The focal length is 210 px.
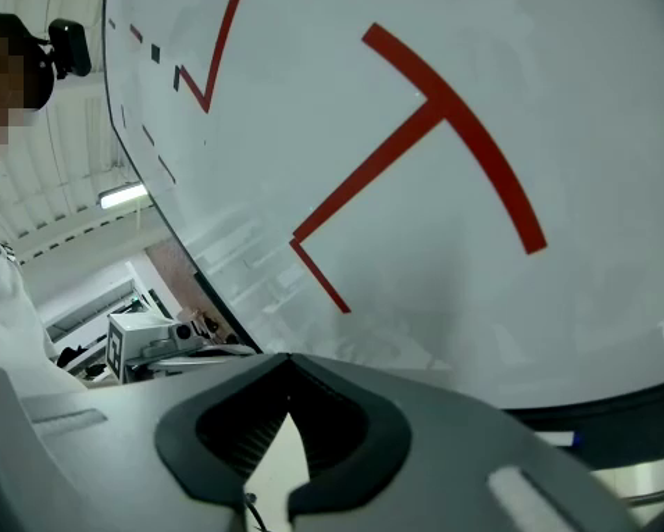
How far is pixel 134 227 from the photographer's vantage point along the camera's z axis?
192.9 centimetres

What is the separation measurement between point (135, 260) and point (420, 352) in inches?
241.60

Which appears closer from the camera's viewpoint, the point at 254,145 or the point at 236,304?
the point at 254,145

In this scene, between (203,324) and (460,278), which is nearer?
(460,278)

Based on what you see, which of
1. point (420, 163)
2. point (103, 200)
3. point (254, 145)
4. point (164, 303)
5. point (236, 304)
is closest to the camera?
point (420, 163)

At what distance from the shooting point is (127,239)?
185.5 centimetres

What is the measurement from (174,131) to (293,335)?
31.6cm

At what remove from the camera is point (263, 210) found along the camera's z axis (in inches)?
6.74

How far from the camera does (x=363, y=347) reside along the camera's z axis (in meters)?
0.203

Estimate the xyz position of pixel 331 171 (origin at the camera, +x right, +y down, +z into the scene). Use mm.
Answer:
(1, -55, 117)

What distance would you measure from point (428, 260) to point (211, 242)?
291 millimetres

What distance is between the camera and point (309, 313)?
0.738 ft

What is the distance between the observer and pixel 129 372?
0.433ft

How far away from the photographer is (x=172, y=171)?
9.39 inches

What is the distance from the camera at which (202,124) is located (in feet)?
0.489

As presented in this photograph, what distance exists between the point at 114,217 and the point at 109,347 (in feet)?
9.367

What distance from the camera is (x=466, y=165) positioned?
80 millimetres

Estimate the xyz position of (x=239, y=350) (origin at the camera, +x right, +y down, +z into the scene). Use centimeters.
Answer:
(-8.3, 8.1, 17.7)

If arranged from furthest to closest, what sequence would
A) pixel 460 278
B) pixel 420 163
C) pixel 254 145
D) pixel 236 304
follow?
pixel 236 304 → pixel 254 145 → pixel 460 278 → pixel 420 163

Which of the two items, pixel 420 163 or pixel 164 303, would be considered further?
pixel 164 303

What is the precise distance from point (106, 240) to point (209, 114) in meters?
3.044

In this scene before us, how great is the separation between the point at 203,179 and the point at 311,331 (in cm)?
22.1

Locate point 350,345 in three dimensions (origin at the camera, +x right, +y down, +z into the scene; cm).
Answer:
(2.0, 8.1, 21.3)
